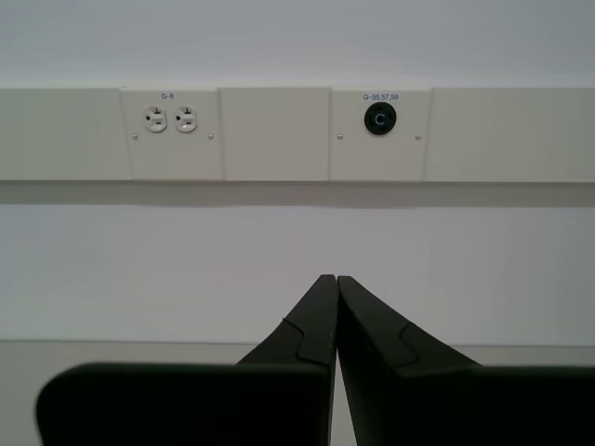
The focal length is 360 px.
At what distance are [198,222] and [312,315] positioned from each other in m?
0.522

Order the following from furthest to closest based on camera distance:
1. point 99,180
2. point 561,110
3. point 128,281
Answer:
point 128,281 > point 99,180 > point 561,110

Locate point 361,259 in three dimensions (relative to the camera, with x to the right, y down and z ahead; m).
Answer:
(0.091, 0.056, 0.584)

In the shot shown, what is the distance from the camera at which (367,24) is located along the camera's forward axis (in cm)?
46.8

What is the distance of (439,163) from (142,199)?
0.441m

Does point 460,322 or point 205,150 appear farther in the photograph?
point 460,322

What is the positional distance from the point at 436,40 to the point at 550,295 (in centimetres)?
45.1

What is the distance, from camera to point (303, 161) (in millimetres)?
485

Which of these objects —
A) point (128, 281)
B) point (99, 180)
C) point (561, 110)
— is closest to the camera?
point (561, 110)

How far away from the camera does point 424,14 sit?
0.463 m

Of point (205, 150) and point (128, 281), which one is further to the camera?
point (128, 281)

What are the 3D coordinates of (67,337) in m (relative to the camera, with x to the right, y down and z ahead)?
(-0.426, 0.202, 0.640)

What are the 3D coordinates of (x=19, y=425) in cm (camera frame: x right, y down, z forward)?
(-37.7, 26.4, 47.2)

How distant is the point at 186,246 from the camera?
0.583 meters

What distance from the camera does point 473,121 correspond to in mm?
463

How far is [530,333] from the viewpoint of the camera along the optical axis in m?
0.620

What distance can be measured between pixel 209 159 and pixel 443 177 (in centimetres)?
31.9

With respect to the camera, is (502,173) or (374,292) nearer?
(502,173)

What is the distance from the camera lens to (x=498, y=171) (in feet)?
1.597

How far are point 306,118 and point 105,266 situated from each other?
41.4 centimetres

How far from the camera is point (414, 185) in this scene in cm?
54.2

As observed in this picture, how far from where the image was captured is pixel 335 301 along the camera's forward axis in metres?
0.085

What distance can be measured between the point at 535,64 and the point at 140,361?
0.736 m
